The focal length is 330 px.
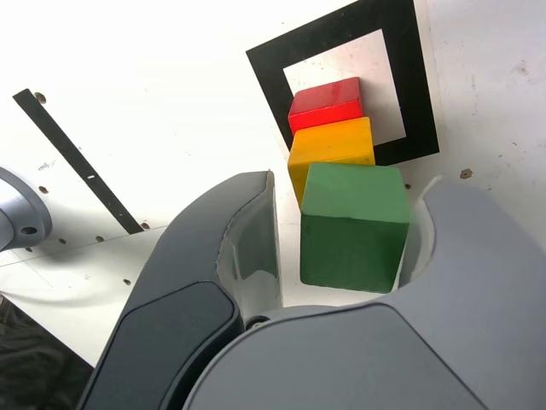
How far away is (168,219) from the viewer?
310mm

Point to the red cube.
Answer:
[326, 103]

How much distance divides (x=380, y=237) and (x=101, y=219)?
294mm

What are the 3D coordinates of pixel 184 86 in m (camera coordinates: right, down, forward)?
(-0.059, -0.082, 0.228)

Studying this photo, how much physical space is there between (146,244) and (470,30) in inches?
12.33

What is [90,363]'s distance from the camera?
0.55 metres

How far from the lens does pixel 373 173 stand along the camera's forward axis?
137 mm

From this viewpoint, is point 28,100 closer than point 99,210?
Yes

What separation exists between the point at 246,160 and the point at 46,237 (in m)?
0.25

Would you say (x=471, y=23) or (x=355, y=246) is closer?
(x=355, y=246)

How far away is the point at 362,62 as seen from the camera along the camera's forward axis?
0.650 ft

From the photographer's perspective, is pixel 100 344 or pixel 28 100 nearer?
pixel 28 100

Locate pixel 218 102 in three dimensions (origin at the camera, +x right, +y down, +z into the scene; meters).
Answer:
(-0.036, -0.071, 0.230)

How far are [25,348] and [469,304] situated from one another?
78.3 centimetres

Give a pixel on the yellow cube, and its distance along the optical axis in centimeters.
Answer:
(333,144), 16.3 centimeters

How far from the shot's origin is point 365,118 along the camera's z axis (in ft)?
0.57

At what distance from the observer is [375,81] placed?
8.00 inches

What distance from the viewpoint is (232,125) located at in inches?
9.41

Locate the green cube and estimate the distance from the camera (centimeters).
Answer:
(354, 226), 11.6 centimeters

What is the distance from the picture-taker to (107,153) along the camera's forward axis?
276mm
